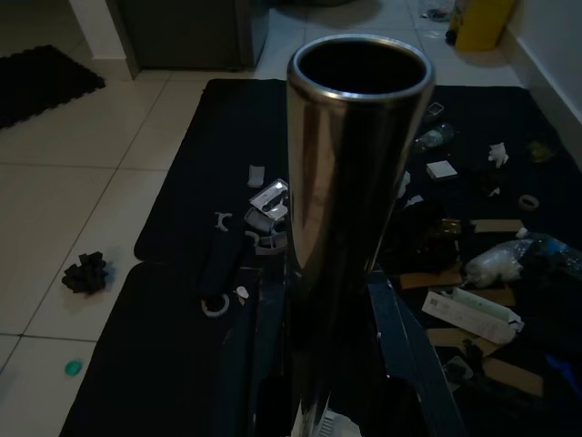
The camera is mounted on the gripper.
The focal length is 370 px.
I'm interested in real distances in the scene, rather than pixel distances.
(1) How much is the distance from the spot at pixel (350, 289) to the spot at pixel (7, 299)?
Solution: ~103.6 cm
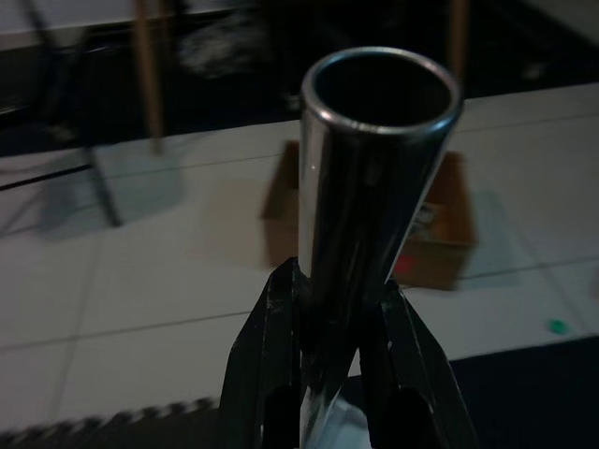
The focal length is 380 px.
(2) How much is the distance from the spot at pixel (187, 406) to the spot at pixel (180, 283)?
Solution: ~27.4 cm
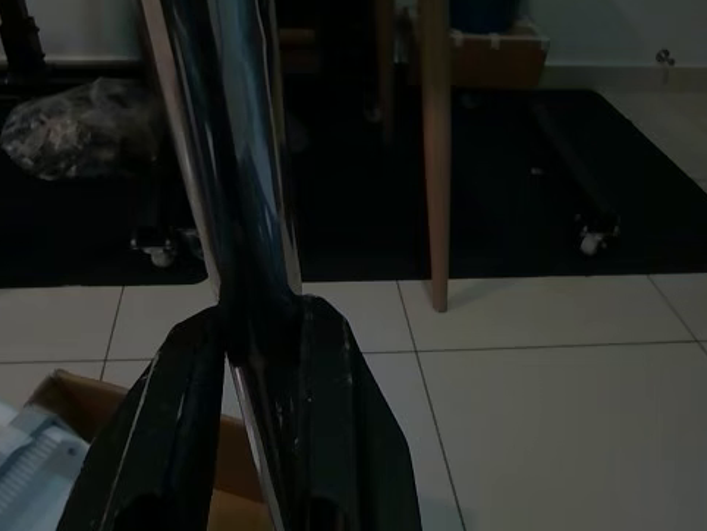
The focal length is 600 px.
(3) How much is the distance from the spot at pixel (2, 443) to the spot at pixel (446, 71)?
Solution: ~72.4 cm
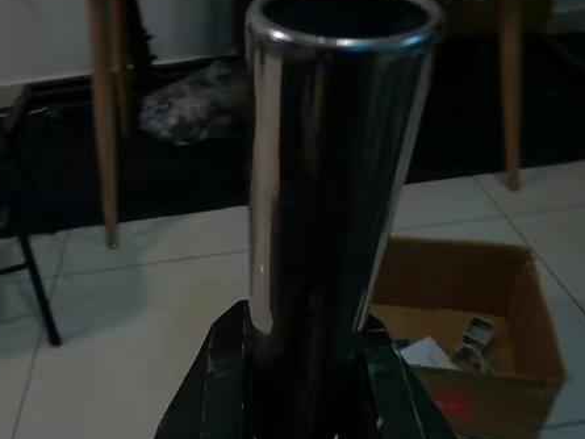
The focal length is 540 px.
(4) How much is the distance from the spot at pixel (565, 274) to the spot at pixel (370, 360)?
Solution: ~114.7 cm
